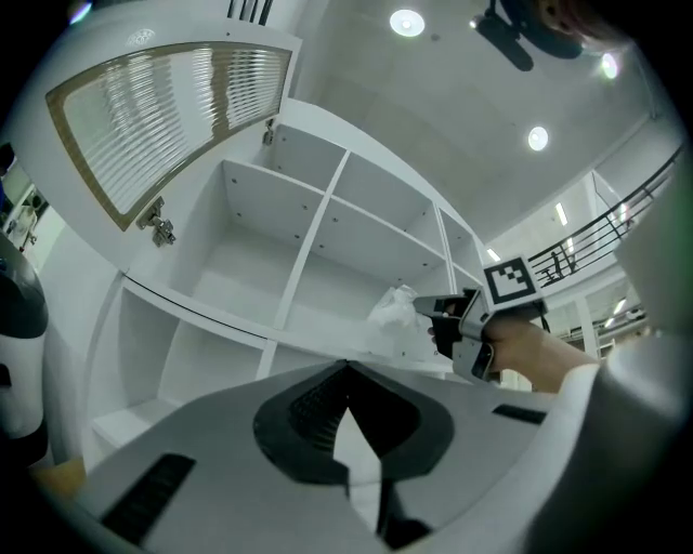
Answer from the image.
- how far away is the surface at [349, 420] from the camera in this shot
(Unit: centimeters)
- 41 centimeters
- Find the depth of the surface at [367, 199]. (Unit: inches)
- 27 inches
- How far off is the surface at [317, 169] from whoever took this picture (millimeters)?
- 603 millimeters
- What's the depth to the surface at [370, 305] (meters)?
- 0.58 meters
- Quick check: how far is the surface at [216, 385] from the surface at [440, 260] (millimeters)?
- 728 millimeters
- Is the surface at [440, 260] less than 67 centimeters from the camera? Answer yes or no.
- yes
